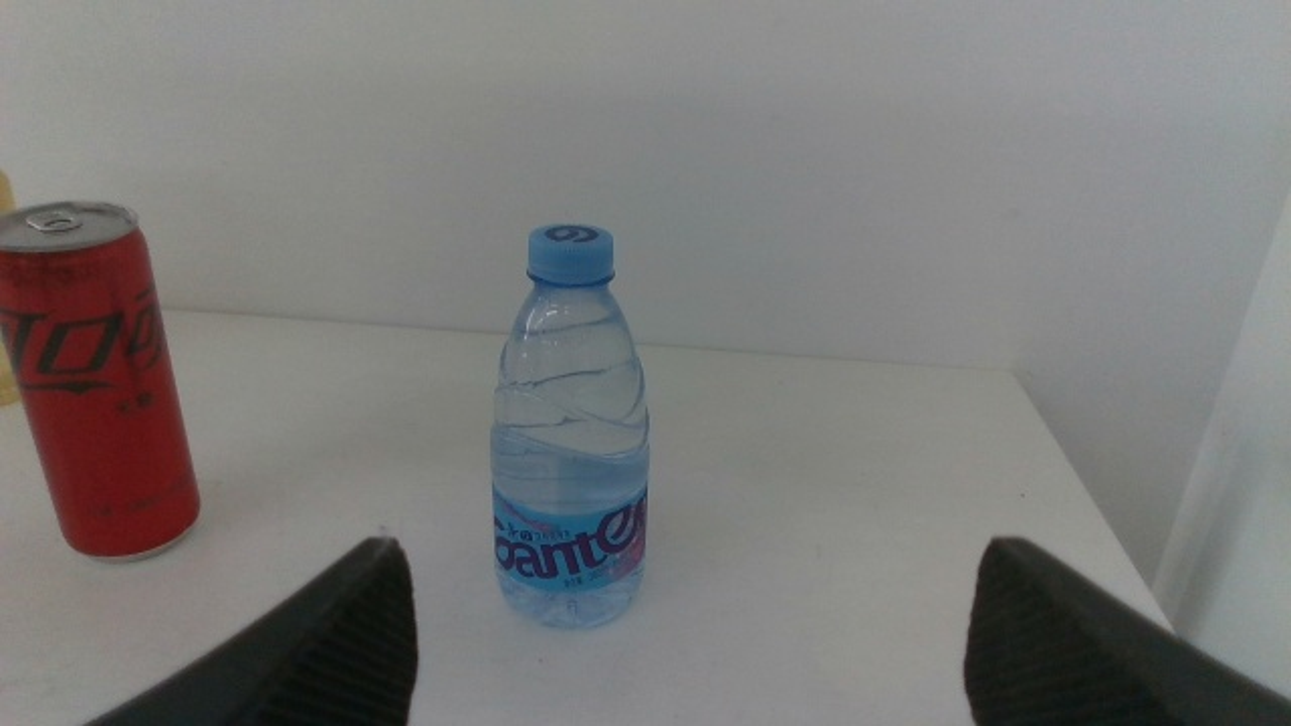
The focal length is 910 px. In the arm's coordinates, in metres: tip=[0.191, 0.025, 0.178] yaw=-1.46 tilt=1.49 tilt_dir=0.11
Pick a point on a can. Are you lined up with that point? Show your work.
Can: at (93, 384)
Spot straight below the gripper: below the picture
Error right in the picture: about -0.221 m
Error up in the picture: about 0.234 m
Picture right, in the arm's axes = (cos(yaw), sin(yaw)) = (cos(-1.46), sin(-1.46)) = (0.111, -0.994)
Picture up, in the arm's axes = (-sin(yaw), cos(yaw)) = (0.994, 0.111)
Move = error right * picture right + error up * picture up = -0.221 * (0.111, -0.994) + 0.234 * (0.994, 0.111) = (0.208, 0.246) m
Target = tip + move = (0.191, 0.025) + (0.208, 0.246) = (0.399, 0.271) m
Distance to move = sqrt(0.208^2 + 0.246^2) = 0.322 m
Lined up (within 0.02 m)? 0.322 >= 0.02, so no
